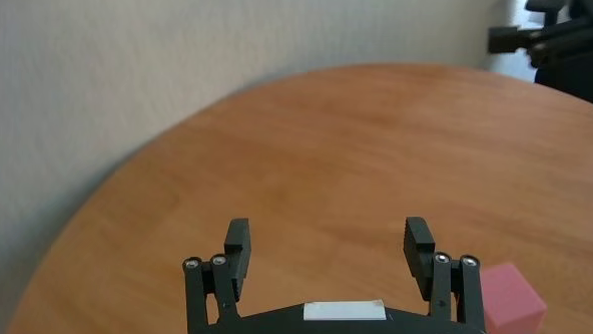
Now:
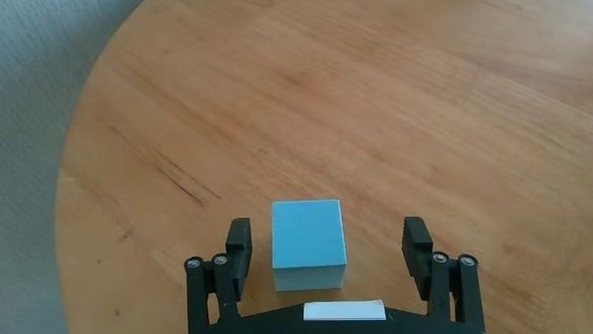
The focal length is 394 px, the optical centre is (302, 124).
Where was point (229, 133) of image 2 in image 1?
out of view
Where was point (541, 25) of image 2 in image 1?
[392, 186]
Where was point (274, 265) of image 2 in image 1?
out of view
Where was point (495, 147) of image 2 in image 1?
hidden
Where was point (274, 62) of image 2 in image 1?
[174, 263]
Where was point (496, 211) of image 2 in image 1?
out of view
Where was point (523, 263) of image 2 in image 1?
out of view
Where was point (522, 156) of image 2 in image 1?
hidden
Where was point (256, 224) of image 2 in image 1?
out of view
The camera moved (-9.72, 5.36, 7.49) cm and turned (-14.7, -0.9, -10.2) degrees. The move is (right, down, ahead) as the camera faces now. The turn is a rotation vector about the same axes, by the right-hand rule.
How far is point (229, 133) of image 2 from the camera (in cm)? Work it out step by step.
In image 1: out of view, so can't triangulate
Depth ≈ 23.9 cm
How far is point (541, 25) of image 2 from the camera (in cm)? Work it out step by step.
In image 1: (392, 186)
Lens distortion: small
Corrected for the turn = (392, 186) rotated by (14.7, 0.9, 10.2) degrees = (394, 100)
Shift in x = 394 - 541 = -147 px
Pixels from centre = 394 - 302 = 92 px
Depth = (focal length · move right - pixels from centre · move ahead) / shift = (394 · (-9.72) - 92 · 7.49) / (-147) = (-3829.68 - 689.08) / (-147) = -4518.76 / (-147) = 30.7 cm
